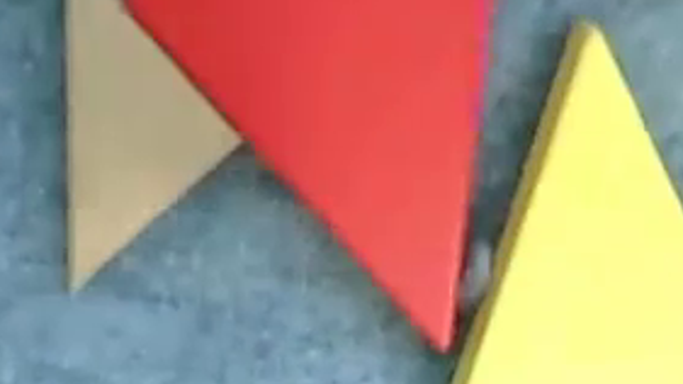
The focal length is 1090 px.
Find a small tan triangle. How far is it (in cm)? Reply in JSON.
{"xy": [122, 117], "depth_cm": 15.2}
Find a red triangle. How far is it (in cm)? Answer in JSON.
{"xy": [363, 13], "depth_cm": 14.7}
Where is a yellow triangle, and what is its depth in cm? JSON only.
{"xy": [623, 351], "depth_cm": 16.3}
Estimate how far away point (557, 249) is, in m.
0.157
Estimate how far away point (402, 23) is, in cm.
14.7
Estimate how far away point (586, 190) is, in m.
0.155
